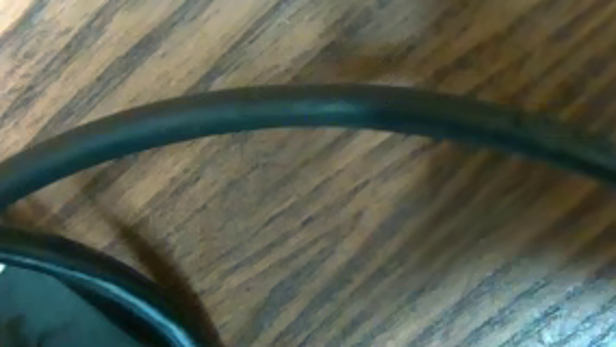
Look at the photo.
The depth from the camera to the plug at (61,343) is 4.3 inches.
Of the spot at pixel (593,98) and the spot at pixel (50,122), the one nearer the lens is the spot at pixel (593,98).
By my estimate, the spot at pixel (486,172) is 3.4 inches from the camera.
